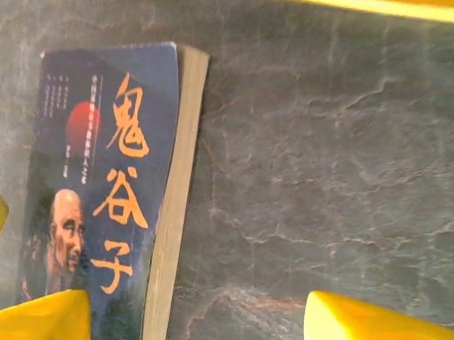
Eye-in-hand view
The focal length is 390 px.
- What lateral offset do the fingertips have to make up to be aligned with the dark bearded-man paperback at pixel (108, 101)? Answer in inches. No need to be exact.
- Left by 2 inches
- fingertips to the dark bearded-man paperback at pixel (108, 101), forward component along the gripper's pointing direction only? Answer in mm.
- 154 millimeters
